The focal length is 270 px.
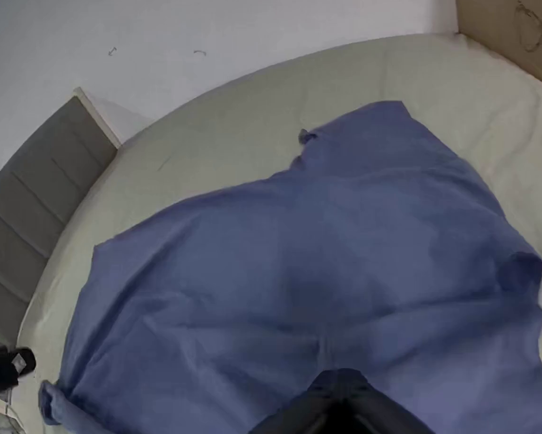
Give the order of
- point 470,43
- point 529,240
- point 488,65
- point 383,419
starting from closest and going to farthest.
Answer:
point 383,419, point 529,240, point 488,65, point 470,43

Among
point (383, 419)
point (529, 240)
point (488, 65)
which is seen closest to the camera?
point (383, 419)

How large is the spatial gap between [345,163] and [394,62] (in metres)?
0.44

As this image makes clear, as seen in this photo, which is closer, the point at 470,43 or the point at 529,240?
the point at 529,240

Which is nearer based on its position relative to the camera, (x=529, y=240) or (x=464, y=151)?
(x=529, y=240)

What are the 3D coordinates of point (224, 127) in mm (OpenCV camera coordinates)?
(-111, -205, 602)

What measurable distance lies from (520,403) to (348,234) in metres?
0.20

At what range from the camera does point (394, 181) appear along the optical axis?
0.25m

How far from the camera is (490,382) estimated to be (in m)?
0.11

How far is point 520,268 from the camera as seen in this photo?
0.14 metres

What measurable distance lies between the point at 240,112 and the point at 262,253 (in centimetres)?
48.1

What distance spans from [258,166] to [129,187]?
41.8 cm

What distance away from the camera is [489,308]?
0.449ft

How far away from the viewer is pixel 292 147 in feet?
1.33

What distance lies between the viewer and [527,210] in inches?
6.95

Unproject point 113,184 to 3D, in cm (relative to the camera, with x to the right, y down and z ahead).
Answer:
(-49.3, -11.5, 76.3)

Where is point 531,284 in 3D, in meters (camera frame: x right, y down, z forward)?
(0.195, 0.044, 0.131)

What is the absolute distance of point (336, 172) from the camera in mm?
296

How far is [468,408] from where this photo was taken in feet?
0.34

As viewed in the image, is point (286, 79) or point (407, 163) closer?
point (407, 163)

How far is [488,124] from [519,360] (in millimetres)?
318

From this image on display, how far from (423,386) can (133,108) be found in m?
1.35

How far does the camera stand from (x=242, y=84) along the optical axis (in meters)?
0.84
